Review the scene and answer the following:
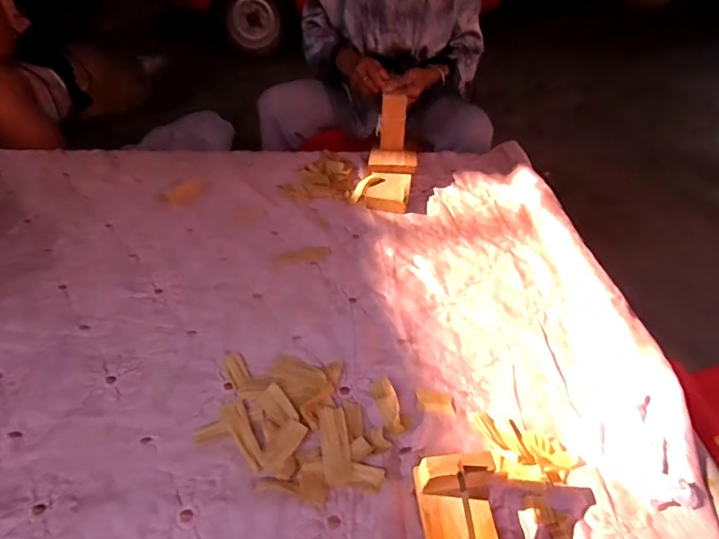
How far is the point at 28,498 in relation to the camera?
42.6cm

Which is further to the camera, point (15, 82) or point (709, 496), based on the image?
point (15, 82)

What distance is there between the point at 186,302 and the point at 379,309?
26.0 cm

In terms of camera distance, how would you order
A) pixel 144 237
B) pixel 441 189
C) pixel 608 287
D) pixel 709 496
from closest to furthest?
pixel 709 496 < pixel 608 287 < pixel 144 237 < pixel 441 189

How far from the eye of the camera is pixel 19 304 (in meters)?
0.601

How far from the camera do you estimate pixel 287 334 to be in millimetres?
579

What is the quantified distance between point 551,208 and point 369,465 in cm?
53.2

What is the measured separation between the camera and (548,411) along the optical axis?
511 millimetres

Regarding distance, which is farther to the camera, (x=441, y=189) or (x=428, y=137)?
(x=428, y=137)

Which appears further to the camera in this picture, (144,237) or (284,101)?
(284,101)

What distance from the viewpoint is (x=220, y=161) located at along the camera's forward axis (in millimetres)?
878

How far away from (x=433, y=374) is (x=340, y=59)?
2.644ft

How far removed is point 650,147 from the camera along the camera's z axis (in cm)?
179.5

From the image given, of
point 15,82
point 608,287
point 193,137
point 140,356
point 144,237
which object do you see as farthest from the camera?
point 193,137

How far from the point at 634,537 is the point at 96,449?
0.517 metres

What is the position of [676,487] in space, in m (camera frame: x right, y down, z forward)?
(0.288, 0.198, 0.418)

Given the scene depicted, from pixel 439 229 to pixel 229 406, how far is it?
427 millimetres

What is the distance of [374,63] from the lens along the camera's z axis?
101.5 cm

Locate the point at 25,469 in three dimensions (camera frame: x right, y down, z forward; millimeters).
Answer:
(-326, 195, 448)

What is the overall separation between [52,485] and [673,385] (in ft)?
2.088

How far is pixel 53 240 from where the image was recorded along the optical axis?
0.701 meters

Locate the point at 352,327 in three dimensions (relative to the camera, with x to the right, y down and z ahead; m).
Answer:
(-0.008, 0.075, 0.590)

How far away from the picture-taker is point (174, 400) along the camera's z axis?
509 millimetres
